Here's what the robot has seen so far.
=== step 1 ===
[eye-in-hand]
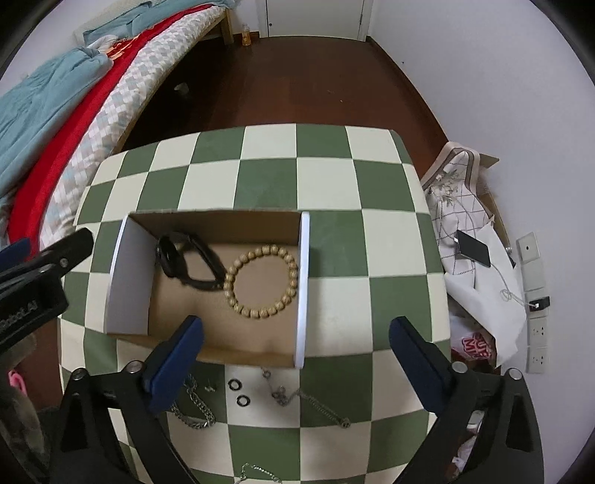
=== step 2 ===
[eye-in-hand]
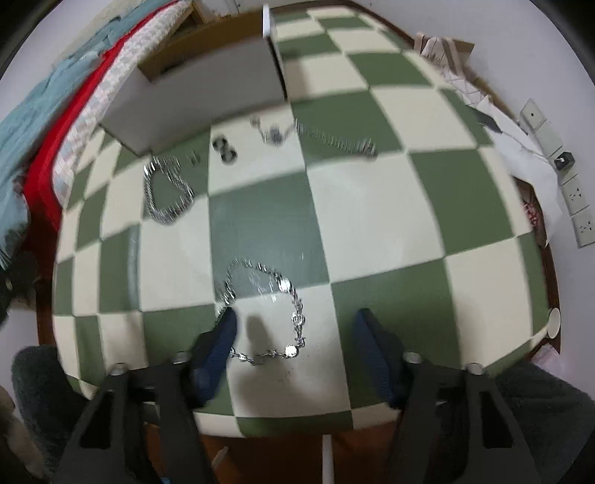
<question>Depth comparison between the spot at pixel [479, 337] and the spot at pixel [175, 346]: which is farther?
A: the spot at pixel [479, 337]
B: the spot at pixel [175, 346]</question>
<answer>B</answer>
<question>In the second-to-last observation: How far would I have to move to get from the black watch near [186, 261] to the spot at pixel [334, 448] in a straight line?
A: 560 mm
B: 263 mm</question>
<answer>B</answer>
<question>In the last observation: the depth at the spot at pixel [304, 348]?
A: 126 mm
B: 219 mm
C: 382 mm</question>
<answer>A</answer>
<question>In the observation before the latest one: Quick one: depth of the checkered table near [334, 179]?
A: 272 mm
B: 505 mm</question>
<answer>A</answer>
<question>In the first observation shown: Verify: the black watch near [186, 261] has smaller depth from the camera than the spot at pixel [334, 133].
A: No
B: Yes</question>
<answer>B</answer>
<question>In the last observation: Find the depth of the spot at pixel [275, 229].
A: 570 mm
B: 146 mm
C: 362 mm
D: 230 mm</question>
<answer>B</answer>
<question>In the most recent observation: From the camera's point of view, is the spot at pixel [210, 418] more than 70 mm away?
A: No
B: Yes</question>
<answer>B</answer>
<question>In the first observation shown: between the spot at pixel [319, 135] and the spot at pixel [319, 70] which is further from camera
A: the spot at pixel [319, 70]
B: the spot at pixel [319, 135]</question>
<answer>A</answer>
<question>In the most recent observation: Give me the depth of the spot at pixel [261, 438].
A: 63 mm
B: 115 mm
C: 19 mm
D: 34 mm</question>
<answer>B</answer>
